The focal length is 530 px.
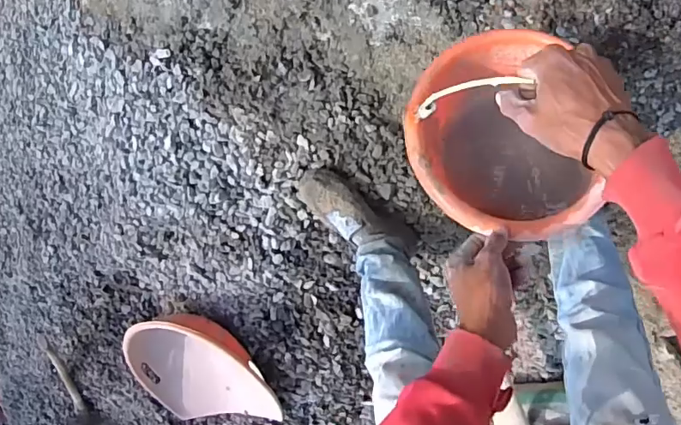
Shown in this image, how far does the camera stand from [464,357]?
454 mm

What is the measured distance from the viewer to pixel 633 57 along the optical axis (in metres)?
0.789

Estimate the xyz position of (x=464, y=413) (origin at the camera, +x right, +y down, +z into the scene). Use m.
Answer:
(0.099, 0.179, 0.429)

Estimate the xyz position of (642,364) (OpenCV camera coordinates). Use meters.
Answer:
(0.355, 0.205, 0.555)

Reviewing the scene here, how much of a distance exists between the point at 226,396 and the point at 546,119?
4.773 feet

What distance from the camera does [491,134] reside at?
735 millimetres

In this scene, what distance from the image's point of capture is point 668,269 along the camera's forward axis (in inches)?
11.99

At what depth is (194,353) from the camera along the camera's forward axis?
149.5 centimetres

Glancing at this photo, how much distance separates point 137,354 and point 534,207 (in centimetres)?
129.2

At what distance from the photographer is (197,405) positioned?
161.2cm

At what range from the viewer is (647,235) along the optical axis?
320 millimetres

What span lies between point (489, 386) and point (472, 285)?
0.337 ft

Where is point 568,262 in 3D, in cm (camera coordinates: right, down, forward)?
(36.7, 9.3, 80.6)

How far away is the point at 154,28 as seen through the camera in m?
1.202

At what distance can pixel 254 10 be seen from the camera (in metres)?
1.115
